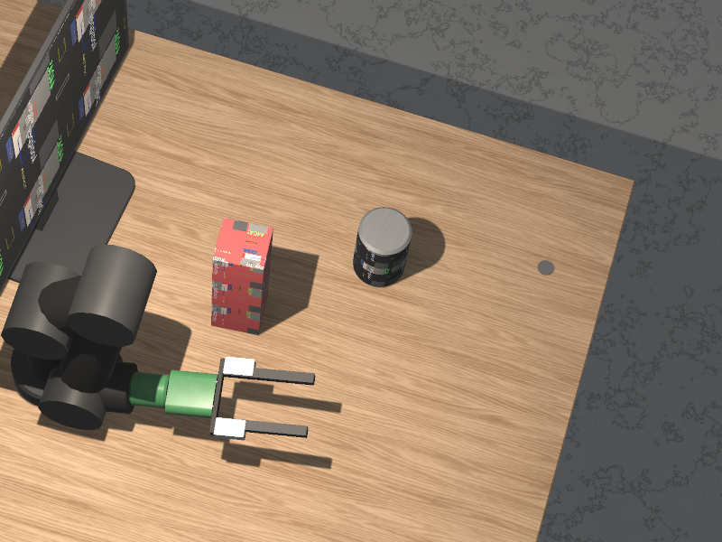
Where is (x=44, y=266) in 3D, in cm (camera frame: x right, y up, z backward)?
(-40.1, 0.6, -242.8)

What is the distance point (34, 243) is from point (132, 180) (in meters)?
0.169

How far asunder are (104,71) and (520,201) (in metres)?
0.628

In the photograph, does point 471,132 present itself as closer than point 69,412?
No

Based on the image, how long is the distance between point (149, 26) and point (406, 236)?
1.474 m

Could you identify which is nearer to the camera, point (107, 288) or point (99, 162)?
point (107, 288)

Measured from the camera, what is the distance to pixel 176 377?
2.529 meters

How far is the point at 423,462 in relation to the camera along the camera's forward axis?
260.3cm

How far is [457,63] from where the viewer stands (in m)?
3.959

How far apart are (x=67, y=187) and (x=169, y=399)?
39.6 cm

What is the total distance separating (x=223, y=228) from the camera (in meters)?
2.502

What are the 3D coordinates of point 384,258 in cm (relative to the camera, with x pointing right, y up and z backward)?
(3.2, 1.7, -262.9)

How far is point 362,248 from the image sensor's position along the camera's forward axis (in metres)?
2.637

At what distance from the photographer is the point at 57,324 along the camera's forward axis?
7.854 feet

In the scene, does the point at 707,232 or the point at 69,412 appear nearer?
the point at 69,412

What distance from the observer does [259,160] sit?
278.9 centimetres

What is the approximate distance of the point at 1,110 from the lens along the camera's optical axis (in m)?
2.792

